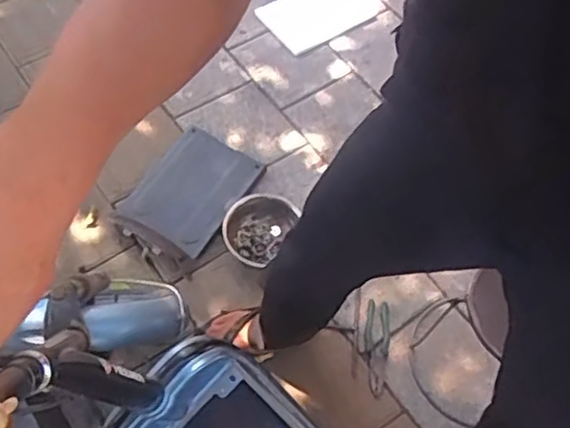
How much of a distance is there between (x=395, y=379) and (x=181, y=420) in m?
0.51

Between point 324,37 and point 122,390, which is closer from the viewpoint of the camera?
point 122,390

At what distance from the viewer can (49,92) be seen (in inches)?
14.87

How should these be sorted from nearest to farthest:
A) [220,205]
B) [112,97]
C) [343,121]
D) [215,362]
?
[112,97], [215,362], [220,205], [343,121]

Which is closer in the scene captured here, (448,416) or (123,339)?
(123,339)

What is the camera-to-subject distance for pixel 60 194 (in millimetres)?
368

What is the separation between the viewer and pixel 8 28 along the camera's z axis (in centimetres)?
172.7

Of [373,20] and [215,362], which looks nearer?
[215,362]

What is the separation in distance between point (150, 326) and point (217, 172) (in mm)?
550

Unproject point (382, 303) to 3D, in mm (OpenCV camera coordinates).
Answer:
(212, 193, 1418)

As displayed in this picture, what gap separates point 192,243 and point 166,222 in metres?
0.07

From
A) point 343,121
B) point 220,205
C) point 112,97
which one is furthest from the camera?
point 343,121

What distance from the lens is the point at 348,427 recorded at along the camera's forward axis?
128.3cm

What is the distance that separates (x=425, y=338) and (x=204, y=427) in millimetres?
564

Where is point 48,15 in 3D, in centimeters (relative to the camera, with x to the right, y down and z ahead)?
(-65.4, -54.7, 177.7)

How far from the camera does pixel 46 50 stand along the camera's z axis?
1698mm

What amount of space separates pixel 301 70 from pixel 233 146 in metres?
0.31

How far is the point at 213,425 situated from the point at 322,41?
113.9 cm

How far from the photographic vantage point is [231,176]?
60.49 inches

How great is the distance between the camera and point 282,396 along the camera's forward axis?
1.04 m

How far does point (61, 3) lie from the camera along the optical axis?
1.81 meters

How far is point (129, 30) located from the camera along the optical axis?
1.318 feet

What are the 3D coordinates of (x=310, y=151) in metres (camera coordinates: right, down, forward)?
(0.063, -0.156, 1.621)
